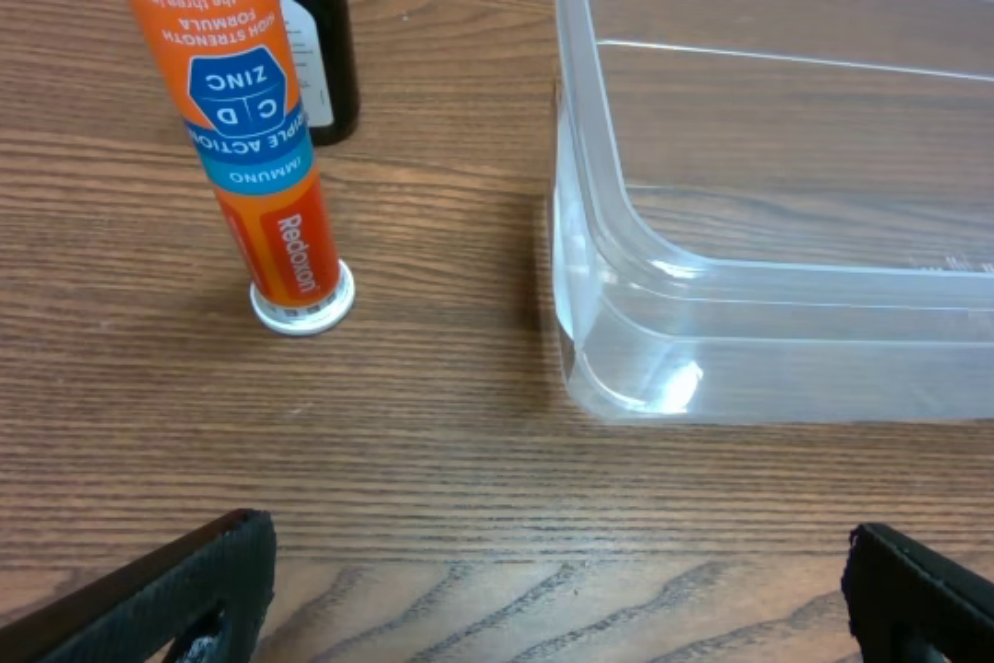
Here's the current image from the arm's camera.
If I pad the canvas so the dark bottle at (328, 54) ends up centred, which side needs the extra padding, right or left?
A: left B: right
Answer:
A
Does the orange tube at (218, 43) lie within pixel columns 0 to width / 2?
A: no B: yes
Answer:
B
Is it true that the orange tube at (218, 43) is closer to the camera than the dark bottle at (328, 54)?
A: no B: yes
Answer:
B
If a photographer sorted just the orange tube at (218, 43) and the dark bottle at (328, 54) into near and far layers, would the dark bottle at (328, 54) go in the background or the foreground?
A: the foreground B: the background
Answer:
B
